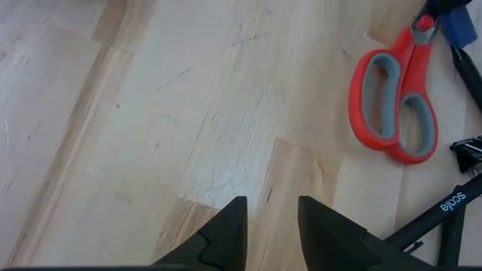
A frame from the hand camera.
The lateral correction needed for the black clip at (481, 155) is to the right.
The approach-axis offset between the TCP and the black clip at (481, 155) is 76 mm.
